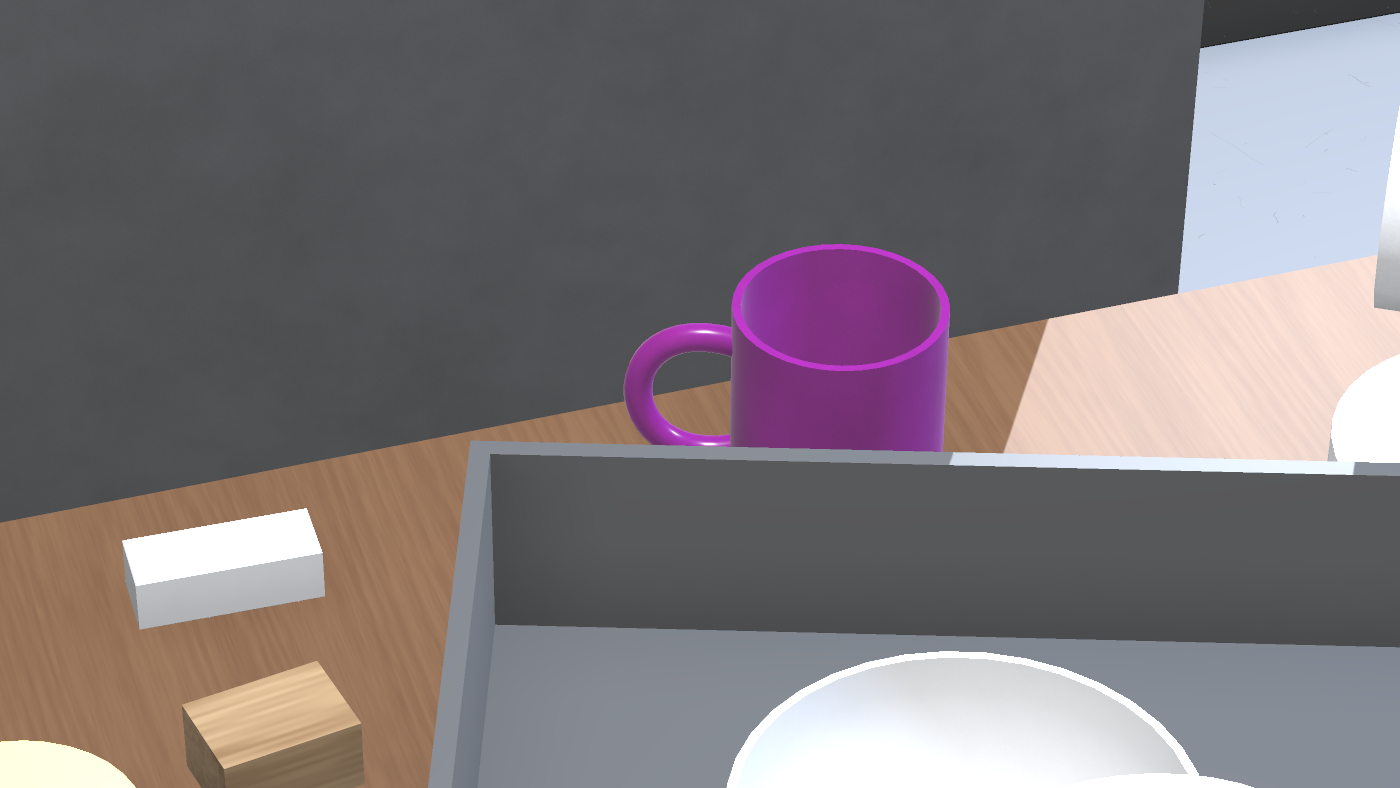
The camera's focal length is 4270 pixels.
nearer to lens (the block @ (x=275, y=734) / the surface at (x=160, y=194)): block @ (x=275, y=734)
measured distance the mug @ (x=825, y=327) to the block @ (x=275, y=734) (m): 0.26
closer: the surface at (x=497, y=167) or the surface at (x=927, y=700): surface at (x=927, y=700)
distant one of the surface at (x=699, y=376), the mug @ (x=825, y=327): surface at (x=699, y=376)
camera-to-surface at (x=254, y=573) distance (m): 1.43
depth reading for the surface at (x=62, y=311) (m): 1.85
